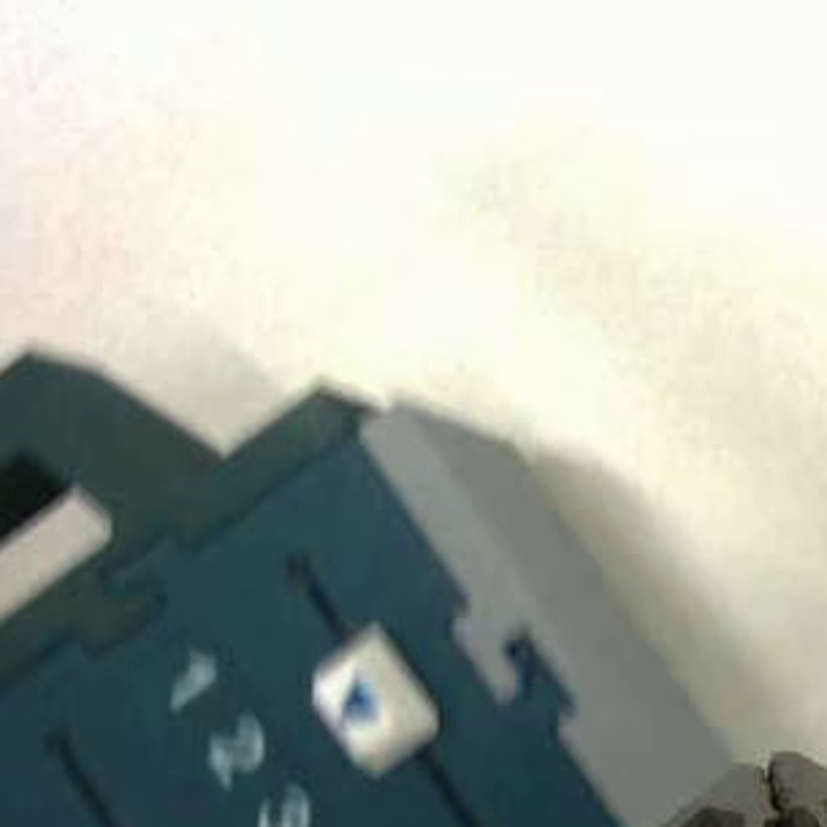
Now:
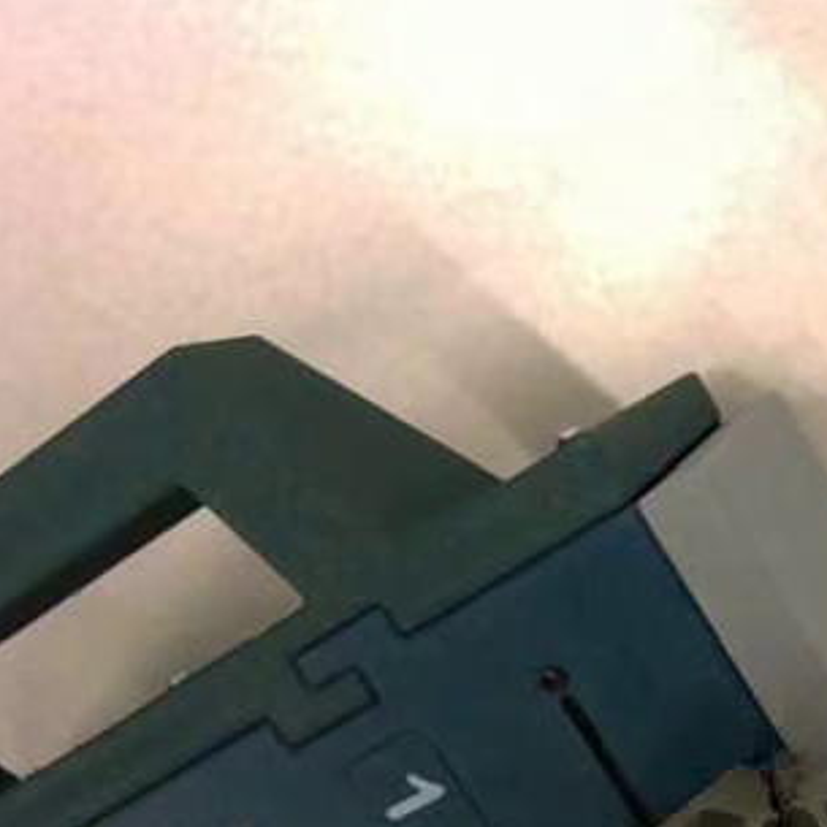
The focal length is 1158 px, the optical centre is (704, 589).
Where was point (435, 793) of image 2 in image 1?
[209, 677]
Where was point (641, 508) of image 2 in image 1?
[364, 436]
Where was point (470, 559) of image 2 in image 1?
[238, 489]
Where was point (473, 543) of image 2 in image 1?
[241, 478]
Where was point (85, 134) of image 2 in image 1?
out of view
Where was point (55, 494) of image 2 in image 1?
out of view
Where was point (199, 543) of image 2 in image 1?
hidden
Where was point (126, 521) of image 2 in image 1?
out of view
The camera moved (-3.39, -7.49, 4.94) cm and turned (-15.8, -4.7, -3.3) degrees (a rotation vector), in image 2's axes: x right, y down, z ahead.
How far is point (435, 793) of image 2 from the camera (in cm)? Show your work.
Same point in image 1: (209, 677)
Lens distortion: small
With the camera's turn undone = (209, 677) rotated by (15.8, 4.7, 3.3) degrees = (314, 331)
Parallax in y = 331 − 793 = -462 px
Pixels from centre = 331 − 589 = -258 px
Depth = (focal length × move down − pixels from centre × move ahead) ÷ parallax = (1158 × (-7.49) − (-258) × 4.94) ÷ (-462) = (-8673.42 − (-1274.52)) ÷ (-462) = -7398.9 ÷ (-462) = 16.0 cm
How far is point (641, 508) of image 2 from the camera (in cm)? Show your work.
Same point in image 1: (364, 436)
Lens distortion: small
With the camera's turn undone = (364, 436) rotated by (15.8, 4.7, 3.3) degrees = (462, 78)
Parallax in y = 78 − 508 = -430 px
Pixels from centre = 78 − 589 = -511 px
Depth = (focal length × move down − pixels from centre × move ahead) ÷ parallax = (1158 × (-7.49) − (-511) × 4.94) ÷ (-430) = (-8673.42 − (-2524.34)) ÷ (-430) = -6149.08 ÷ (-430) = 14.3 cm
